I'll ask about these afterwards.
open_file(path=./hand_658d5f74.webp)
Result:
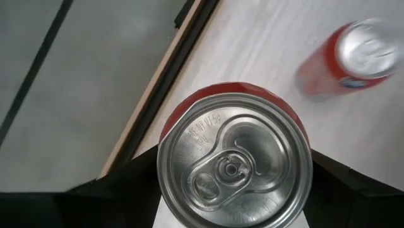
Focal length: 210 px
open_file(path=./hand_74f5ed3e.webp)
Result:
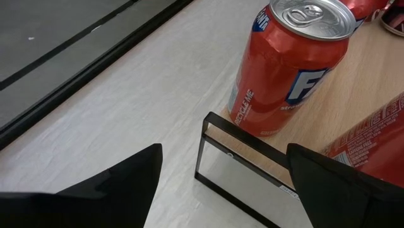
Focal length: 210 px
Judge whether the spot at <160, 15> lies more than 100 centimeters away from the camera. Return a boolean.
false
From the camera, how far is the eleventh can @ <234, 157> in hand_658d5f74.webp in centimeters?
approx. 7.7 centimeters
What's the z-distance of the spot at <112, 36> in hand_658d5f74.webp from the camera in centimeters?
approx. 101.7 centimeters
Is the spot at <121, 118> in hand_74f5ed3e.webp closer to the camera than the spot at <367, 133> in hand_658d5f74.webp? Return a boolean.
false
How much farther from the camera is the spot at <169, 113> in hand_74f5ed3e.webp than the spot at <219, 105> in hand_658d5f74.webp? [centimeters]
31.8 centimeters
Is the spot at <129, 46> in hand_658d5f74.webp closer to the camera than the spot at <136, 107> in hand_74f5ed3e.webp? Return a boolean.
false
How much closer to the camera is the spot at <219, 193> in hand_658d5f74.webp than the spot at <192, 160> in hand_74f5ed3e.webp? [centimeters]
27.5 centimeters
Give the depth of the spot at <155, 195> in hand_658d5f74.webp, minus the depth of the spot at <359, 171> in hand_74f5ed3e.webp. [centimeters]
2.1 centimeters
